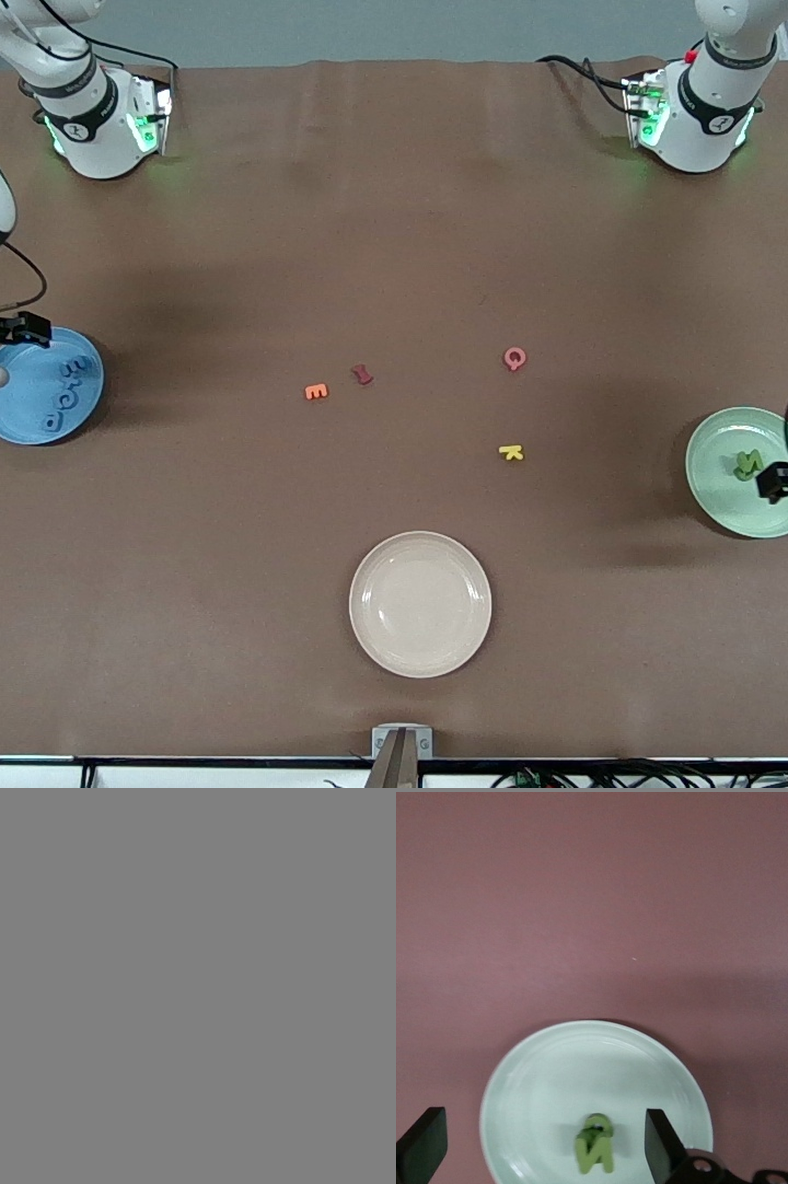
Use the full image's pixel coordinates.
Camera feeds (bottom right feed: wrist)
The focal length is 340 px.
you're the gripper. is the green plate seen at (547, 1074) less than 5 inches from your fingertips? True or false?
false
